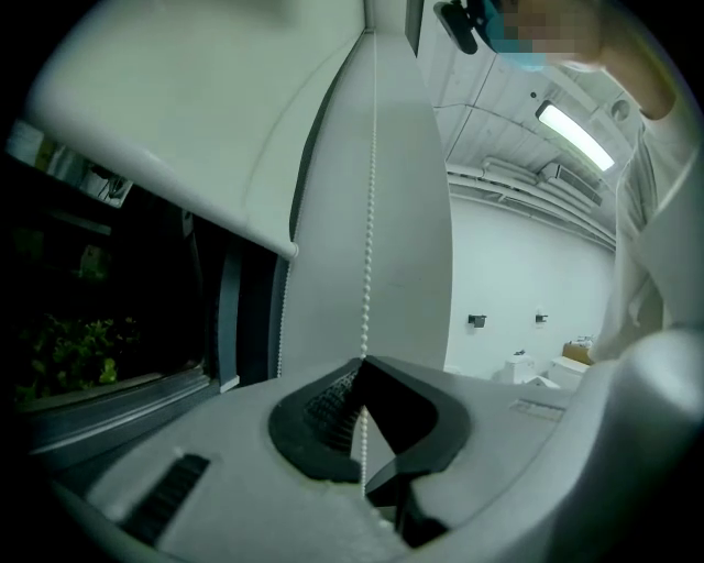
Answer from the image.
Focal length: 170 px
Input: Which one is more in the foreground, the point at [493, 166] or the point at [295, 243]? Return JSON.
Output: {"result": "point at [295, 243]"}
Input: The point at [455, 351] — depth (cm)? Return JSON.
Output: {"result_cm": 158.3}
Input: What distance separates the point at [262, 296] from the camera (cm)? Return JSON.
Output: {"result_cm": 19.0}
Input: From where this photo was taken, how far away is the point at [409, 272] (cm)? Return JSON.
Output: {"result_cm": 21.3}
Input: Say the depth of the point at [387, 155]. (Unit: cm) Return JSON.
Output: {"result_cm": 23.1}
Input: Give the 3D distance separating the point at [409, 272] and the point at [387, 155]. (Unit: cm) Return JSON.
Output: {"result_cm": 19.5}
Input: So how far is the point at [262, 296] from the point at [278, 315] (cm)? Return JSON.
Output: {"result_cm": 3.2}
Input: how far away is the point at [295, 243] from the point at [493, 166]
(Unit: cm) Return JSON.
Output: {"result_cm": 218.8}
